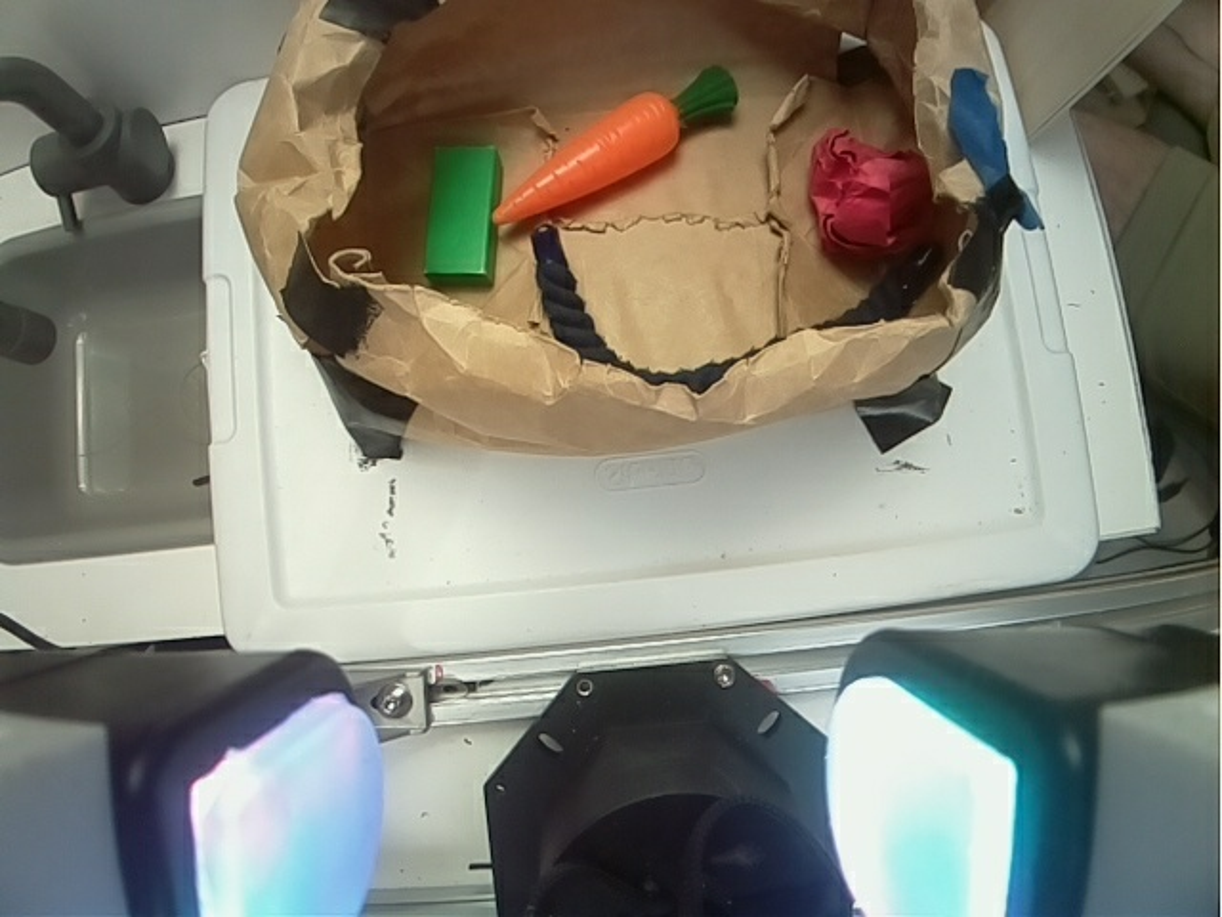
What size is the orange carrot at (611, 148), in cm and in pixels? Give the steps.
Real size ≈ 12.7 cm
Edges: (493, 220), (730, 77)
Apparent size = √((730 − 493)² + (220 − 77)²) = 277 px
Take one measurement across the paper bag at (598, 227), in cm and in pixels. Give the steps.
Real size ≈ 22.2 cm
Edges: (245, 227), (997, 227)
Apparent size = 997 − 245 = 752 px
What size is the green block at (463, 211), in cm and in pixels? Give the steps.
Real size ≈ 6.5 cm
Edges: (458, 285), (469, 148)
Apparent size = √((469 − 458)² + (285 − 148)²) = 137 px
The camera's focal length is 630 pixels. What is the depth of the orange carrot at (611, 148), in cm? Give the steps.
Distance from the camera = focal length × real size ÷ apparent size = 630 × 12.7 ÷ 277 = 28.9 cm
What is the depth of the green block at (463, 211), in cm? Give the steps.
Distance from the camera = focal length × real size ÷ apparent size = 630 × 6.5 ÷ 137 = 29.9 cm
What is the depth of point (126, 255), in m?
0.350
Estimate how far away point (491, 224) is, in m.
0.286
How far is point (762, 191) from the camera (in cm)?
29.0
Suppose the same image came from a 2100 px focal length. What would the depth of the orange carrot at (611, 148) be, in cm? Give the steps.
Distance from the camera = focal length × real size ÷ apparent size = 2100 × 12.7 ÷ 277 = 96.3 cm
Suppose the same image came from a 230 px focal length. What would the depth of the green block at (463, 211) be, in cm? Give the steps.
Distance from the camera = focal length × real size ÷ apparent size = 230 × 6.5 ÷ 137 = 10.9 cm
